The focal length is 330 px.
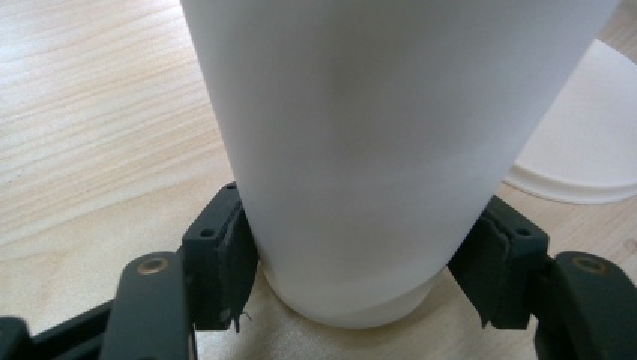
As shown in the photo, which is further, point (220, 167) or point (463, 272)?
point (220, 167)

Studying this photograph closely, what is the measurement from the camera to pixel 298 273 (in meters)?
0.074

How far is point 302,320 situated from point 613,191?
0.129 meters

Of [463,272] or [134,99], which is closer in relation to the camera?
[463,272]

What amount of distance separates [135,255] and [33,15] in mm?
164

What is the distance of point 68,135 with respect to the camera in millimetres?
139

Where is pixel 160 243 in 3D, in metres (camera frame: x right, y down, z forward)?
(-0.057, 0.023, 0.116)

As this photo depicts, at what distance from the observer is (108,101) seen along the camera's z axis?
0.492 ft

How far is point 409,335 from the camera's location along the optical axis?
104 mm

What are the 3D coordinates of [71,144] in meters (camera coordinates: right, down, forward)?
(-0.105, -0.015, 0.137)

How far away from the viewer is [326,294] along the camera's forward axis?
77 millimetres

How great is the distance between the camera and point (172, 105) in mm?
150

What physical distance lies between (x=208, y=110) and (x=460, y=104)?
130mm

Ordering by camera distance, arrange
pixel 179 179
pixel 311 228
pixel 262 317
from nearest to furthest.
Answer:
pixel 311 228
pixel 262 317
pixel 179 179

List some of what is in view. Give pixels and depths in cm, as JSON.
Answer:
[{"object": "white paper cup", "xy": [376, 150], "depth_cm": 4.7}]

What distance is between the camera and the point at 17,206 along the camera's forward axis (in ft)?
0.400

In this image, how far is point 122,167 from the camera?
0.434 feet

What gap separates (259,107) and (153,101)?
12.8 centimetres
